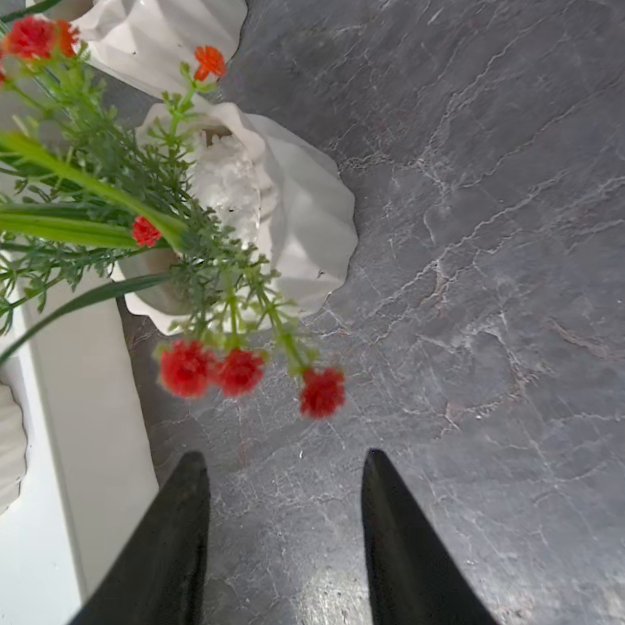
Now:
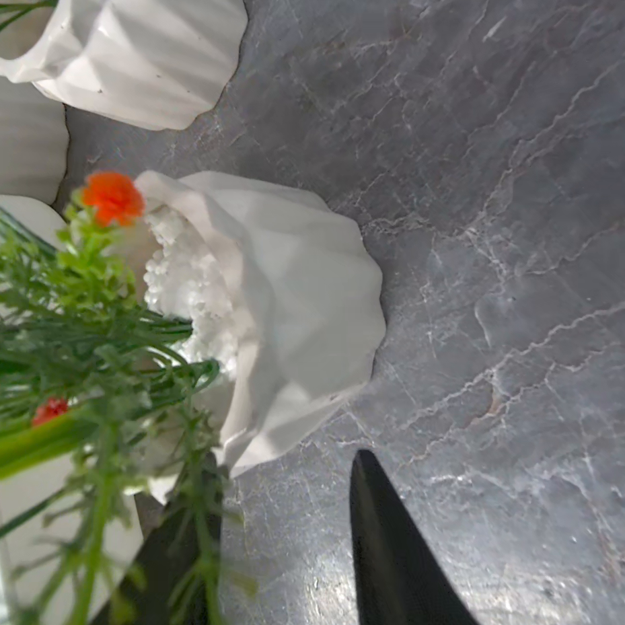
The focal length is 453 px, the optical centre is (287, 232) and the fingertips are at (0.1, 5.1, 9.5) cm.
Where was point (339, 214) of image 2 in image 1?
[324, 153]
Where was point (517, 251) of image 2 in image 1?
[452, 173]
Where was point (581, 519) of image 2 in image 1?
[499, 359]
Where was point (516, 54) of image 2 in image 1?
[450, 33]
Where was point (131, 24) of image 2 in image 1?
[164, 1]
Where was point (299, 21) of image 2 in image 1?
[290, 11]
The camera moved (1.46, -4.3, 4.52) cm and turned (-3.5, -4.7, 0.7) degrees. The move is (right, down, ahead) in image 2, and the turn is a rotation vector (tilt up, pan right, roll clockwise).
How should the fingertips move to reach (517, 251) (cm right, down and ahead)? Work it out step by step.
Same point in image 1: (452, 173)
Lens distortion: small
With the camera's turn undone = (452, 173) rotated by (3.5, 4.7, -0.7) degrees = (497, 140)
Disparity in y = 140 - 251 = -111 px
Pixels from centre = 140 - 232 = -92 px
Depth = (focal length * move down - pixels from centre * move ahead) / disparity = (453 * (-4.3) - (-92) * 4.52) / (-111) = (-1947.9 - (-415.84)) / (-111) = -1532.06 / (-111) = 13.8 cm
Right of the camera = (x - centre x) * depth / focal length = (517 - 287) * 13.8 / 453 = 7.0 cm
Down from the camera = (y - centre y) * depth / focal length = (251 - 232) * 13.8 / 453 = 0.6 cm
From the fingertips = (right, down, depth) - fingertips = (7.0, 0.6, 13.8) - (0.1, 5.1, 9.5) = (6.9, -4.5, 4.3) cm
Between the fingers? no
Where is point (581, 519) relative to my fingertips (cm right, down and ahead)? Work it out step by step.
Same point in image 1: (499, 359)
Lens distortion: small
With the camera's turn undone = (499, 359) rotated by (3.5, 4.7, -0.7) degrees = (544, 332)
Disparity in y = 332 - 519 = -187 px
Pixels from centre = 332 - 232 = 100 px
Depth = (focal length * move down - pixels from centre * move ahead) / disparity = (453 * (-4.3) - 100 * 4.52) / (-187) = (-1947.9 - 452) / (-187) = -2399.9 / (-187) = 12.8 cm
Right of the camera ≈ 8.3 cm
Down from the camera ≈ 7.6 cm
From the fingertips = (right, down, depth) - fingertips = (8.3, 7.6, 12.8) - (0.1, 5.1, 9.5) = (8.2, 2.5, 3.3) cm
Between the fingers? no
